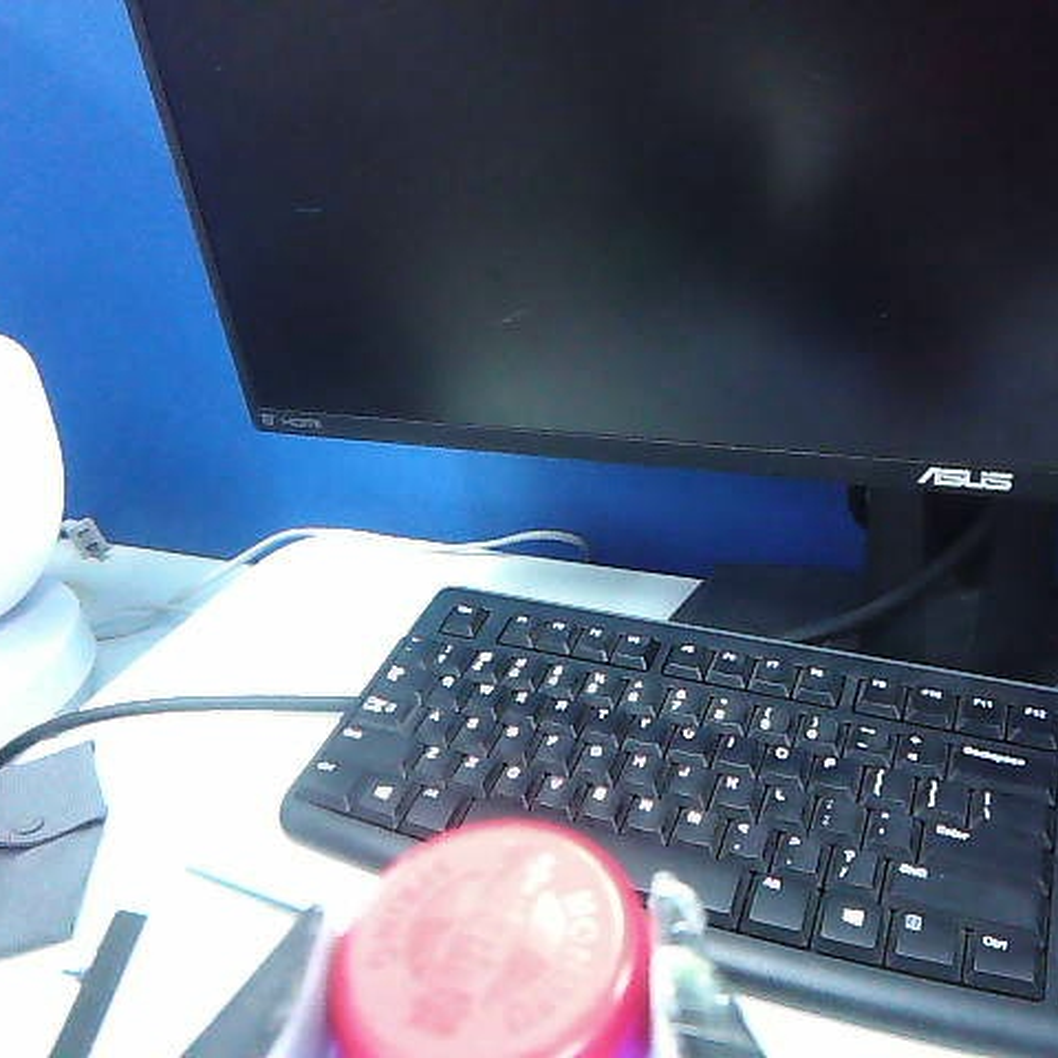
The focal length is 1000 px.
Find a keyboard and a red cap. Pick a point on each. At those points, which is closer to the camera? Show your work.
Keyboard: at (953, 858), depth ≈ 34.8 cm
Red cap: at (501, 946), depth ≈ 9.0 cm
Comparison: 9.0 < 34.8
Closer to the camera: red cap
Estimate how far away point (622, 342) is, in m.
0.373
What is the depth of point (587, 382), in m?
0.388
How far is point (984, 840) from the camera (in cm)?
35.3
